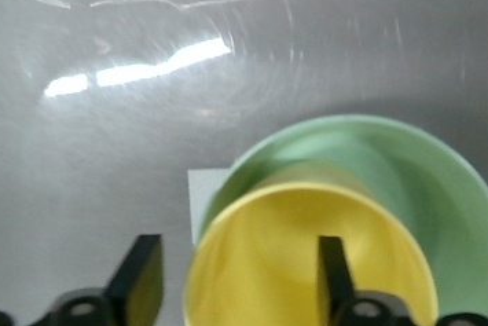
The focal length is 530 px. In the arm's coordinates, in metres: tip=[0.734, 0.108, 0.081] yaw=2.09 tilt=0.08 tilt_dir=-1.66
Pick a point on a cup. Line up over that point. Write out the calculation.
Cup: pixel (267, 312)
Going straight down, the gripper lands at: (253, 233)
Offset right in the image ≈ 0.007 m
Offset up in the image ≈ -0.022 m
Image right, in the arm's axes = (cos(yaw), sin(yaw)) = (cos(2.09), sin(2.09)) = (-0.496, 0.868)
Image up, in the arm's axes = (-sin(yaw), cos(yaw)) = (-0.868, -0.496)
Move = offset right × image right + offset up × image up = 0.007 × (-0.496, 0.868) + (-0.022) × (-0.868, -0.496) = (0.016, 0.017) m
Target = tip + move = (0.734, 0.108) + (0.016, 0.017) = (0.750, 0.125) m
Length of the move = √(0.016² + 0.017²) = 0.023 m
Lined up before moving (within 0.02 m)? 0.023 ≥ 0.02, so no
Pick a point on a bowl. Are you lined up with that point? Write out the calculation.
Bowl: pixel (452, 204)
Going straight down, the gripper lands at: (253, 233)
Offset right in the image ≈ 0.081 m
Offset up in the image ≈ 0.009 m
Image right, in the arm's axes = (cos(yaw), sin(yaw)) = (cos(2.09), sin(2.09)) = (-0.496, 0.868)
Image up, in the arm's axes = (-sin(yaw), cos(yaw)) = (-0.868, -0.496)
Move = offset right × image right + offset up × image up = 0.081 × (-0.496, 0.868) + 0.009 × (-0.868, -0.496) = (-0.048, 0.066) m
Target = tip + move = (0.734, 0.108) + (-0.048, 0.066) = (0.686, 0.174) m
Length of the move = √((-0.048)² + 0.066²) = 0.082 m
Lined up (within 0.02 m)? 0.082 ≥ 0.02, so no
